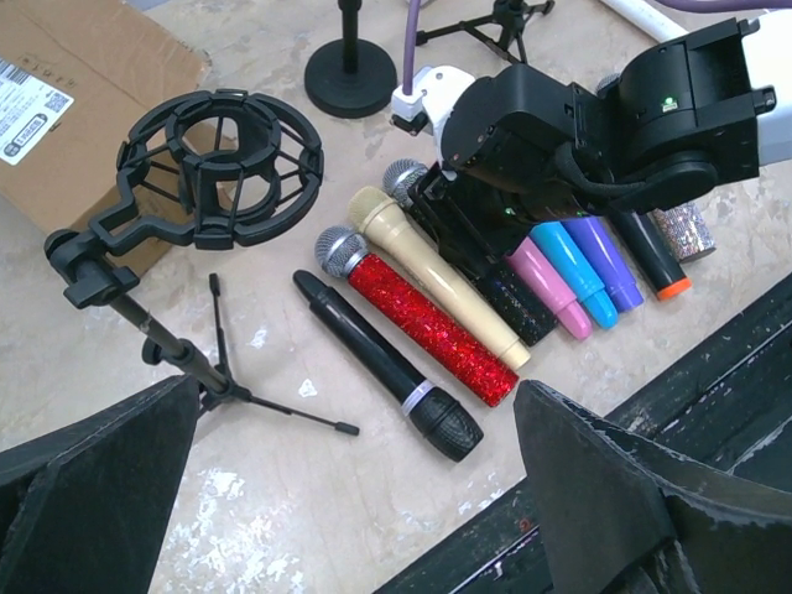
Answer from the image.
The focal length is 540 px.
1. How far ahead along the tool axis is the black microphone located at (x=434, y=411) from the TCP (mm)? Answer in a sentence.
Along the gripper's pointing direction, the black microphone located at (x=434, y=411) lies ahead of the fingertips by 158 mm.
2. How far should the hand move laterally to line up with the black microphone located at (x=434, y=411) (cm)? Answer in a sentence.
The TCP must translate sideways to align with the black microphone located at (x=434, y=411), by 5.4 cm to the right.
